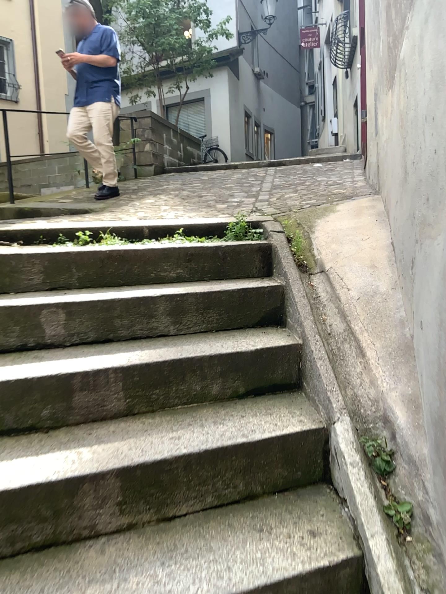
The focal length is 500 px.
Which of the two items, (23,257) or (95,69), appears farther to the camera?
(95,69)

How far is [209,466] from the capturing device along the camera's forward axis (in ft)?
4.64

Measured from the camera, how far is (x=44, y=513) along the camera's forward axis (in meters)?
1.26

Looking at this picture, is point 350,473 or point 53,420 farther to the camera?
point 53,420

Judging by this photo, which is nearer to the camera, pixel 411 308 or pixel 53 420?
pixel 53 420

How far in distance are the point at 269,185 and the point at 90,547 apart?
10.9 feet

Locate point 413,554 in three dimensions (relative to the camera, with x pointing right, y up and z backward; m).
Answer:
(0.46, -0.63, -1.19)

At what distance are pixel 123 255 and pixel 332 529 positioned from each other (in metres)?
1.42

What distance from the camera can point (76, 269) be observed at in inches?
85.7

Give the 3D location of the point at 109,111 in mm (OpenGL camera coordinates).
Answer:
(-998, 1585, -4391)

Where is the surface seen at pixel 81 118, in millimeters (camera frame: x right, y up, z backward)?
(-1259, 1541, -4441)

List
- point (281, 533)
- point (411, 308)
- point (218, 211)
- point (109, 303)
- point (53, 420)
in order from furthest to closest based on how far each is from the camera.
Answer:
point (218, 211) > point (109, 303) > point (411, 308) > point (53, 420) > point (281, 533)

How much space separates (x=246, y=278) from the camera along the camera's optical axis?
92.9 inches

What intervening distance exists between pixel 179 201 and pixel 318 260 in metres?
1.75

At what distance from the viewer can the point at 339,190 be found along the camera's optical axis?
344cm

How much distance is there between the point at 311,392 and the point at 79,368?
2.55 feet

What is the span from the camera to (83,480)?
1.29 metres

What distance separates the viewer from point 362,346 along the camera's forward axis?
172 centimetres

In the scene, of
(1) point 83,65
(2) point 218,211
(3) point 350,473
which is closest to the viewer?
(3) point 350,473

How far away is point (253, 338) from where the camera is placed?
6.12ft

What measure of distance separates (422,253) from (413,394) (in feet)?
1.36

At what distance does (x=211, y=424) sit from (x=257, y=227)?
4.98ft

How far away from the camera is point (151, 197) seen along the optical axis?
4074 mm
